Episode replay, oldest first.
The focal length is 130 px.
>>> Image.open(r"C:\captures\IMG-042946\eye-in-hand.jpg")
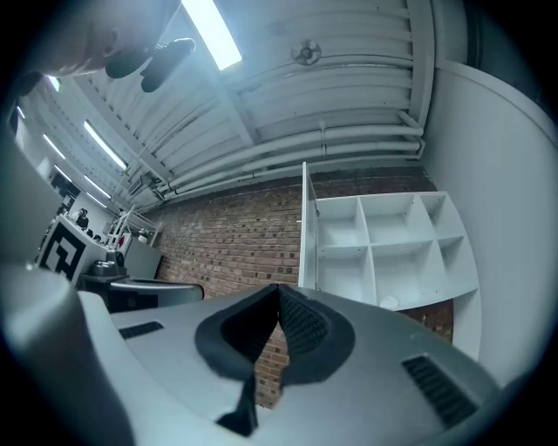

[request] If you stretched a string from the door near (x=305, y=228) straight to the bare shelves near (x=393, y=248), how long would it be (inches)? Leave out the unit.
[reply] 22.3
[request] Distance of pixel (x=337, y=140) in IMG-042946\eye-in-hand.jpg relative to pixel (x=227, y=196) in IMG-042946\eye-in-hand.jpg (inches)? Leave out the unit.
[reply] 57.0
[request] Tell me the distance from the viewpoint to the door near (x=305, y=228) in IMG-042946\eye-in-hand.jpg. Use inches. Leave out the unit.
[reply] 16.8
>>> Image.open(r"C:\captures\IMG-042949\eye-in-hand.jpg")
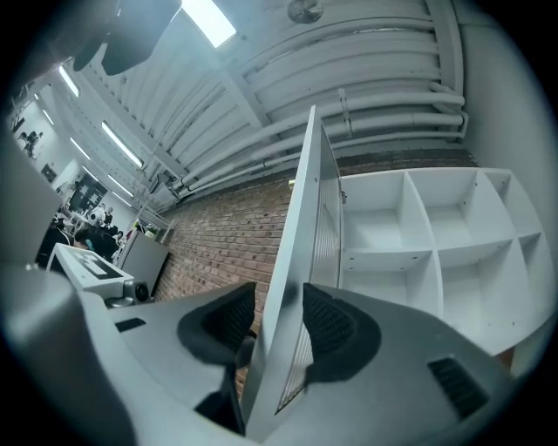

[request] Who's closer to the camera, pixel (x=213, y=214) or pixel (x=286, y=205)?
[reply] pixel (x=286, y=205)
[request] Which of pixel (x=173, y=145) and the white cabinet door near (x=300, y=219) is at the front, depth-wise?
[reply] white cabinet door near (x=300, y=219)
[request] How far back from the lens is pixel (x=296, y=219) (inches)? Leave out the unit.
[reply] 4.5
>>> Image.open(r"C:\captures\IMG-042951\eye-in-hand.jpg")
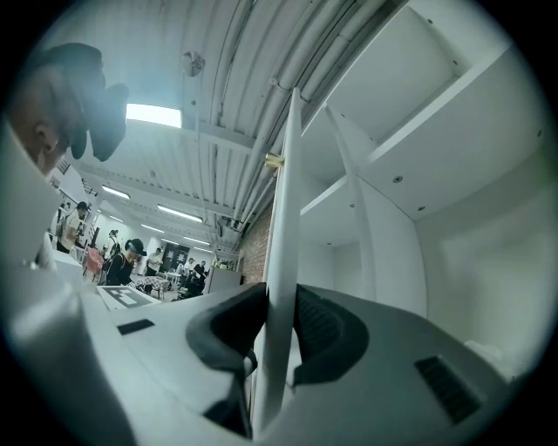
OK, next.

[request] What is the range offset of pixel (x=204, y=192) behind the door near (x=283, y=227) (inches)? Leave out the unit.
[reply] 92.7
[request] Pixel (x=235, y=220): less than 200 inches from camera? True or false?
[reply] true
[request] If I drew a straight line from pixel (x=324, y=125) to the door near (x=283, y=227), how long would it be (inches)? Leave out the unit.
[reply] 16.6
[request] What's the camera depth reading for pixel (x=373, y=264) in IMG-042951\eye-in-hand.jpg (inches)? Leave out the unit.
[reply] 4.2
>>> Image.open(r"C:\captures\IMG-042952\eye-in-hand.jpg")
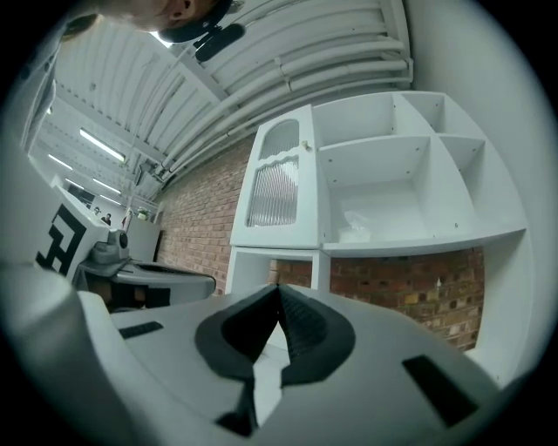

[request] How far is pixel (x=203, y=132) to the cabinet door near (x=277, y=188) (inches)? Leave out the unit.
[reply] 76.3
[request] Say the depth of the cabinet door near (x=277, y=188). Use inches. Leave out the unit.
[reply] 16.3
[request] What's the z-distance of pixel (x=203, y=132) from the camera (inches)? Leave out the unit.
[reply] 59.8
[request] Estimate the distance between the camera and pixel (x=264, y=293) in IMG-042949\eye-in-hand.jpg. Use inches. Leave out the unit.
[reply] 27.4
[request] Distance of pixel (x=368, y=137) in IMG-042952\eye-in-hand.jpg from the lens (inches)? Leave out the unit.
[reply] 21.9
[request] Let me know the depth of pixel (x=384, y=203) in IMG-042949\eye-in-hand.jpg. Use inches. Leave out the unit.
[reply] 20.7
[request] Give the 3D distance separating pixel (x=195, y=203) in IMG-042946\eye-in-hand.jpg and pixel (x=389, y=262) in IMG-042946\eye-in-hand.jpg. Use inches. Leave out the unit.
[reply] 95.6
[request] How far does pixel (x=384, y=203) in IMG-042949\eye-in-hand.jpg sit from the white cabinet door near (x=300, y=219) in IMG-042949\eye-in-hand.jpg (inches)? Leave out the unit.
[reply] 25.2
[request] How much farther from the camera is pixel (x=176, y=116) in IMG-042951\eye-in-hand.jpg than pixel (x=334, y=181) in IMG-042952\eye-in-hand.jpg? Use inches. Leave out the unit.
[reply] 10.6
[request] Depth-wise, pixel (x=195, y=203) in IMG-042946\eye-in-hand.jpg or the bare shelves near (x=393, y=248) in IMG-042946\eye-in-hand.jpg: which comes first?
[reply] bare shelves near (x=393, y=248) in IMG-042946\eye-in-hand.jpg
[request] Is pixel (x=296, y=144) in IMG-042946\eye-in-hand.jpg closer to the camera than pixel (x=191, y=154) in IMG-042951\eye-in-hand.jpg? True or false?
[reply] true
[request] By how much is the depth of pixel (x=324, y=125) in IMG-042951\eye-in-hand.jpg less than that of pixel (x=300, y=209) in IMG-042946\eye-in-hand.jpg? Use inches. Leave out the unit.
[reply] 33.2
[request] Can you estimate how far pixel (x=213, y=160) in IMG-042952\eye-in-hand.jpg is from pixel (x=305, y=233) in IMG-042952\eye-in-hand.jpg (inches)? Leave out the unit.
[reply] 67.5
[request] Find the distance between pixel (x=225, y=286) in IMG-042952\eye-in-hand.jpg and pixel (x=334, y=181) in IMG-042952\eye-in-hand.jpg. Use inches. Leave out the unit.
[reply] 34.2
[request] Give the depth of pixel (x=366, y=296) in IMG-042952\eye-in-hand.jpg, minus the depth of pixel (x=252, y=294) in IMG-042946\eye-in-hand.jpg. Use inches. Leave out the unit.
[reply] 12.8
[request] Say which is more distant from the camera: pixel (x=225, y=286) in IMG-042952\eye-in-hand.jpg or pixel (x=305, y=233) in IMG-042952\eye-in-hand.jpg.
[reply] pixel (x=225, y=286) in IMG-042952\eye-in-hand.jpg
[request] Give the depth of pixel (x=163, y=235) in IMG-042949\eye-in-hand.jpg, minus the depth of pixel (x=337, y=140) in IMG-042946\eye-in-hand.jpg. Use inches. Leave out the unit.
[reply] 28.1
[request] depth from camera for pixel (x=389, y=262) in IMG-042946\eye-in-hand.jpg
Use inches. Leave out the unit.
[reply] 26.5
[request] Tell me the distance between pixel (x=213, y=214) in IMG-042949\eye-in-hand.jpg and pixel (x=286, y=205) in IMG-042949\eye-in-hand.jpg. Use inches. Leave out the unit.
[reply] 38.4
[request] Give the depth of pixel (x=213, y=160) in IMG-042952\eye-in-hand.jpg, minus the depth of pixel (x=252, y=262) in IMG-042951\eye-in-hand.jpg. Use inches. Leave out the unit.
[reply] -14.3
